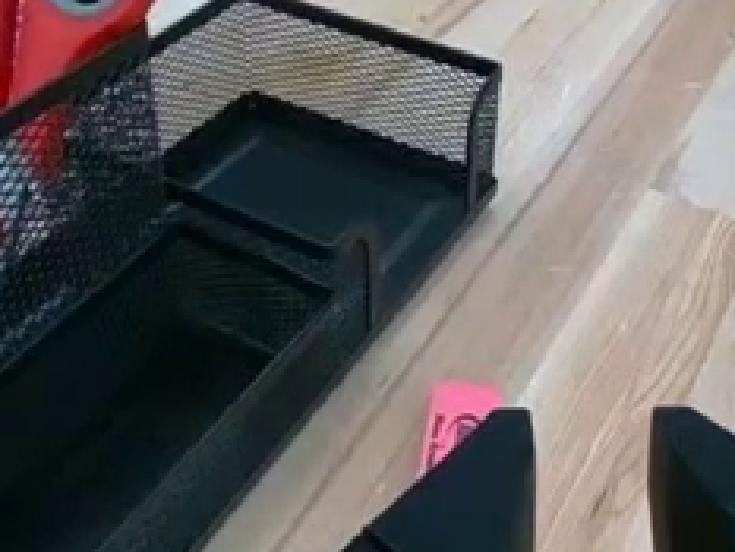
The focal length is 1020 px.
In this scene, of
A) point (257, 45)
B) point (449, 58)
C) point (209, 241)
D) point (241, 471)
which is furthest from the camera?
point (257, 45)

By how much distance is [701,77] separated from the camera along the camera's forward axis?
426mm

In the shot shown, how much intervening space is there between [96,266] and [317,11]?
4.98 inches

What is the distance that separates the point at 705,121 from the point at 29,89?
267mm

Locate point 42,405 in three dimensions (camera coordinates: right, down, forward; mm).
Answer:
(-79, 32, 265)

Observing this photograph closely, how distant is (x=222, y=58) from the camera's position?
36.1 cm

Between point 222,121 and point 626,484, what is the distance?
19.3 cm

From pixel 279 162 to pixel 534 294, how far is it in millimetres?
103

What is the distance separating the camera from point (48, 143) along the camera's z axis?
0.23 metres

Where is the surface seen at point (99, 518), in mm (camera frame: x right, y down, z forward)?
(-64, 59, 260)

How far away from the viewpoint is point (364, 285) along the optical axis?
11.35 inches

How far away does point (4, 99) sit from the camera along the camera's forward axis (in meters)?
0.24

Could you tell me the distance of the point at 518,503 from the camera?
0.08 m

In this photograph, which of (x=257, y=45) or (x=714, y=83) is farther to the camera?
(x=714, y=83)

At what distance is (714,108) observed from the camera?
40.7 centimetres

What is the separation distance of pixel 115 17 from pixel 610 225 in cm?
18.6

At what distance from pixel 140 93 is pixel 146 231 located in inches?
1.60

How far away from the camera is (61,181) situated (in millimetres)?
242

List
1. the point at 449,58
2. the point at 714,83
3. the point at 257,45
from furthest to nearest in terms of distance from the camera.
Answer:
the point at 714,83 → the point at 257,45 → the point at 449,58

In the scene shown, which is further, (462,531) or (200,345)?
(200,345)

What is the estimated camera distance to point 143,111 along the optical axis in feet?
0.85

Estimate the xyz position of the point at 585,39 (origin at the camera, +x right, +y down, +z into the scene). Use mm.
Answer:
(97, -105, 444)

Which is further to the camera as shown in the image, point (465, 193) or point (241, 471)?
point (465, 193)
